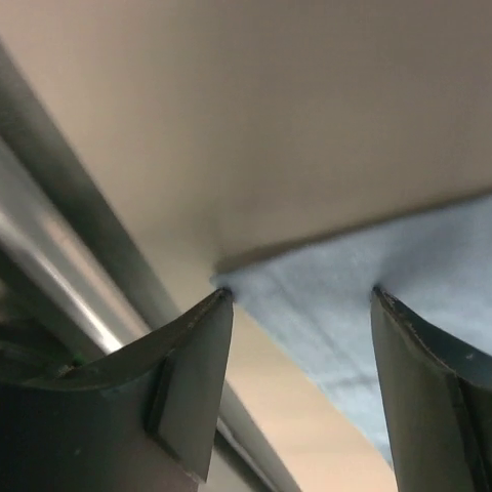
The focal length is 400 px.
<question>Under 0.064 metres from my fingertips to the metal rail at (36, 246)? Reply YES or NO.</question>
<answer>NO</answer>
